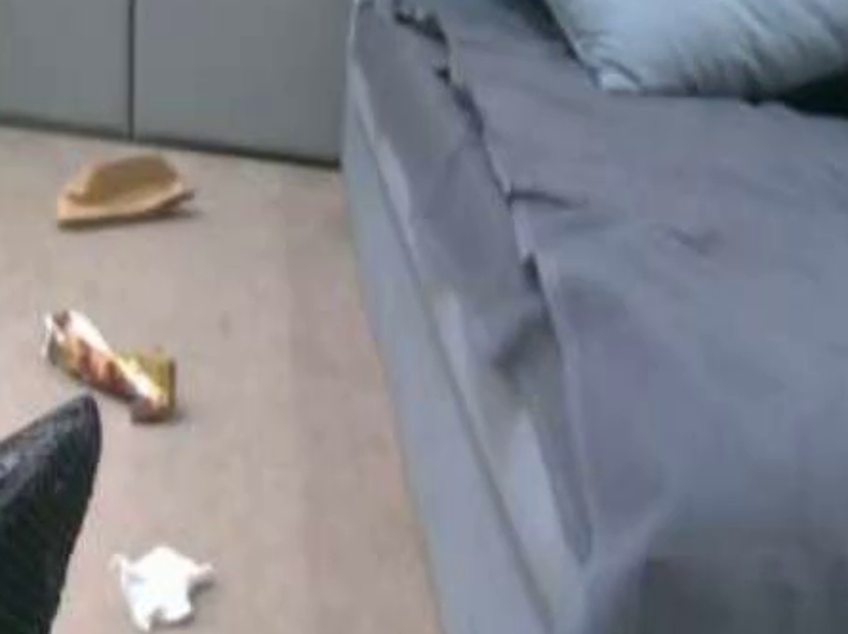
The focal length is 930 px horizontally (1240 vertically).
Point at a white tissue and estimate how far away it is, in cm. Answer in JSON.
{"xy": [159, 581], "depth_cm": 77.3}
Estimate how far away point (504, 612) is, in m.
0.593
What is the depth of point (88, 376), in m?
1.029
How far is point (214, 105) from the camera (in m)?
1.776
